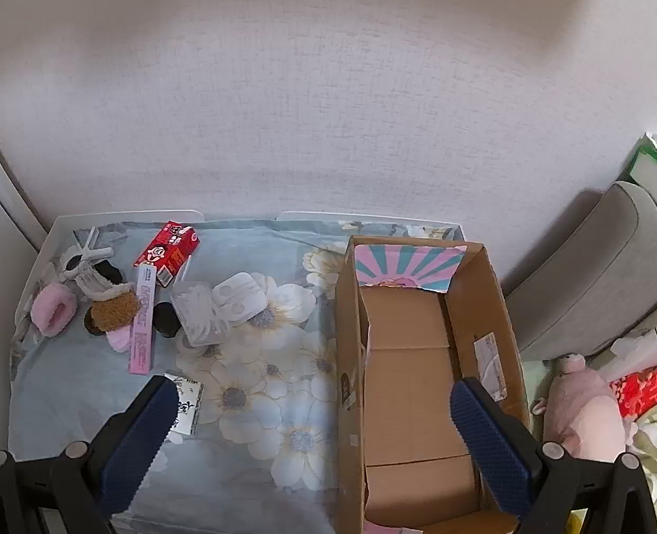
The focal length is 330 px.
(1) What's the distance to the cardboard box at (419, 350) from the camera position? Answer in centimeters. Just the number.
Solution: 37.7
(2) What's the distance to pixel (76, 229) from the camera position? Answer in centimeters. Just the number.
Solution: 39.8
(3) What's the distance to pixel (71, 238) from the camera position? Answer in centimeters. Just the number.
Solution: 40.3
